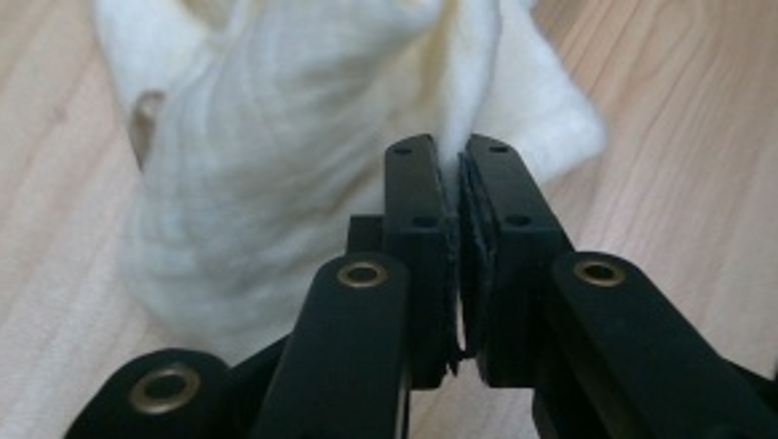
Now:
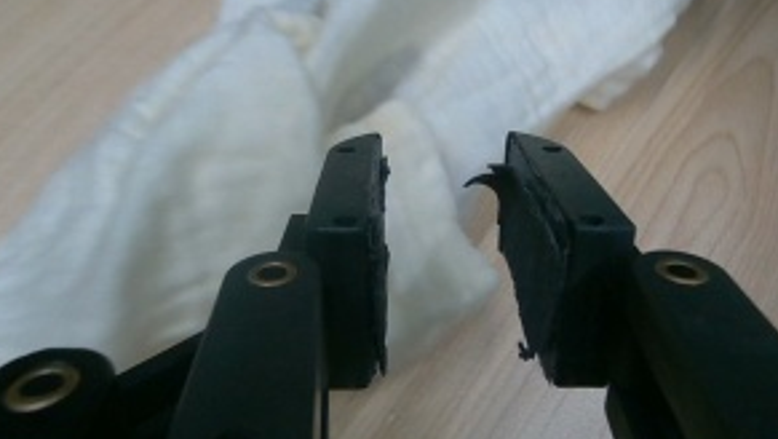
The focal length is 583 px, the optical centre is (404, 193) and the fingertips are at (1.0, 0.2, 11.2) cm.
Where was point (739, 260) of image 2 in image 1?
[706, 88]
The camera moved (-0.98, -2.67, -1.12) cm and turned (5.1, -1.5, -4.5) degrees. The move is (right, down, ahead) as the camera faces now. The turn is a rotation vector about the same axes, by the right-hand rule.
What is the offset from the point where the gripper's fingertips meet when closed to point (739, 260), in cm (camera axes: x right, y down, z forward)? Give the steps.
In image 1: (706, 88)
Lens distortion: small
Without the rotation = (706, 88) rotated by (-5.1, 1.5, 4.5) degrees = (728, 164)
Parallax in y = 164 − 260 = -96 px
Pixels from centre = 164 − 193 = -29 px
Depth = (focal length × move down − pixels from centre × move ahead) / parallax = (583 × (-2.67) − (-29) × (-1.12)) / (-96) = (-1556.61 − 32.48) / (-96) = -1589.09 / (-96) = 16.6 cm
Right of the camera = (x − centre x) × depth / focal length = (739 − 404) × 16.6 / 583 = 9.5 cm
Down from the camera = (y − centre y) × depth / focal length = (260 − 193) × 16.6 / 583 = 1.9 cm
Offset = (right, down, depth) − fingertips = (9.5, 1.9, 16.6) − (1.0, 0.2, 11.2) = (8.5, 1.7, 5.4) cm
If I closed now, would that point be between the fingertips? no
